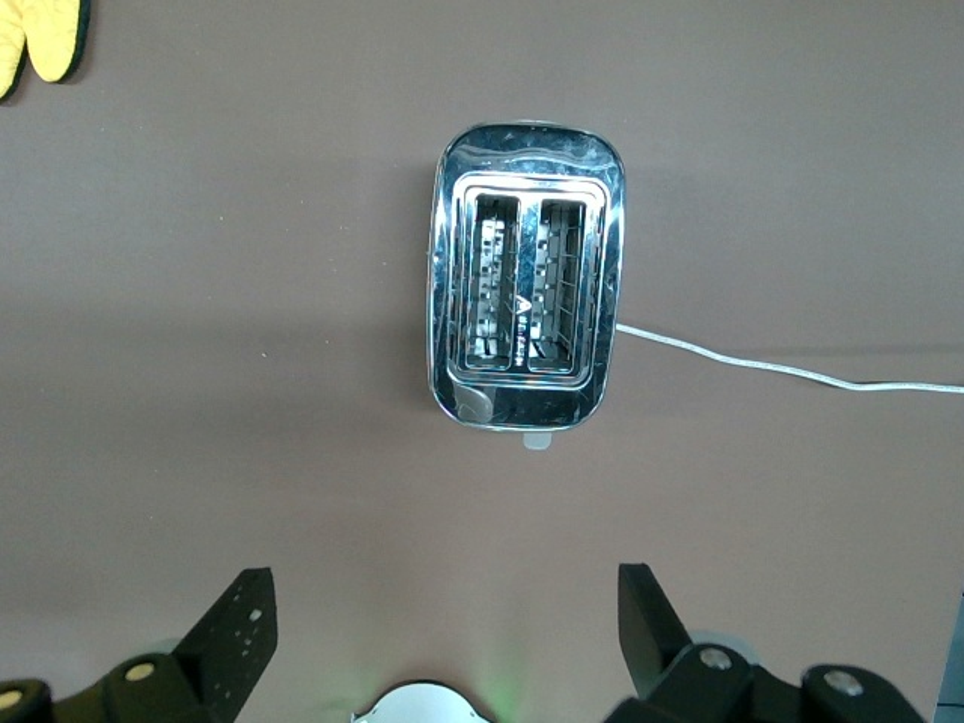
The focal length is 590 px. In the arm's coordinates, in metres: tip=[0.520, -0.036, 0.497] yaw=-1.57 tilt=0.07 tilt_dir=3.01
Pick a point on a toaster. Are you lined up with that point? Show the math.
Toaster: at (523, 294)
Spot straight below the gripper: (472, 362)
Gap right in the image: about 0.043 m
Gap up in the image: about 0.056 m
Image right, in the arm's axes = (cos(yaw), sin(yaw)) = (cos(-1.57), sin(-1.57)) = (0.001, -1.000)
Image up, in the arm's axes = (-sin(yaw), cos(yaw)) = (1.000, 0.001)
Move = gap right * image right + gap up * image up = 0.043 * (0.001, -1.000) + 0.056 * (1.000, 0.001) = (0.056, -0.043) m
Goal = tip + move = (0.520, -0.036) + (0.056, -0.043) = (0.576, -0.079) m
Length of the move = sqrt(0.056^2 + (-0.043)^2) = 0.071 m
Lined up (within 0.02 m)? 0.071 >= 0.02, so no
